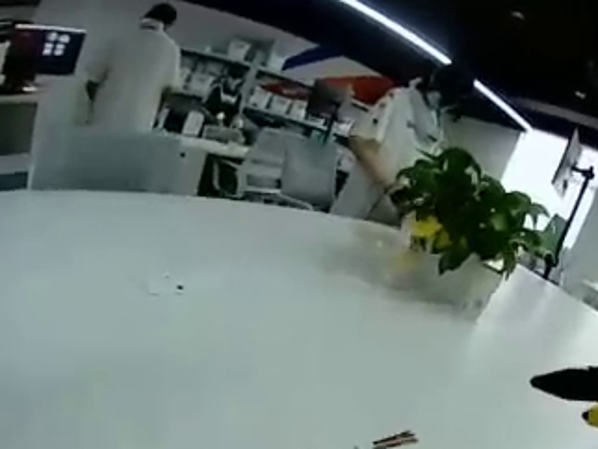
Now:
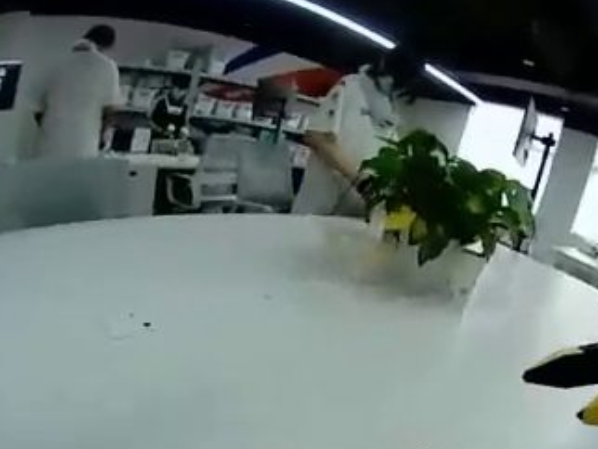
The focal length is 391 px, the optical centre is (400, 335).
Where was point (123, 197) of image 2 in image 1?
[170, 176]
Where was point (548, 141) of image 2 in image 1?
[588, 174]
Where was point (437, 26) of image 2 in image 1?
[493, 49]
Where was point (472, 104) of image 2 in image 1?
[522, 130]
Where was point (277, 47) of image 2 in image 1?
[337, 50]
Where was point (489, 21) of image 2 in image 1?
[545, 49]
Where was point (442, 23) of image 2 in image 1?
[500, 46]
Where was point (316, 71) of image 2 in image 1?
[372, 79]
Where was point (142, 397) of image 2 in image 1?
[166, 344]
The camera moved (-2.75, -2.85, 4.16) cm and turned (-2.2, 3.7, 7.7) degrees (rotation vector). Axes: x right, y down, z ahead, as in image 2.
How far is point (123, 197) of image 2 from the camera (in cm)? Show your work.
Match in image 1: (170, 176)
Lens distortion: too large to triangulate
Estimated depth ≈ 82.3 cm
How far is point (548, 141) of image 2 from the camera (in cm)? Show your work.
Match in image 1: (588, 174)
Lens distortion: too large to triangulate
Estimated depth ≈ 196.7 cm
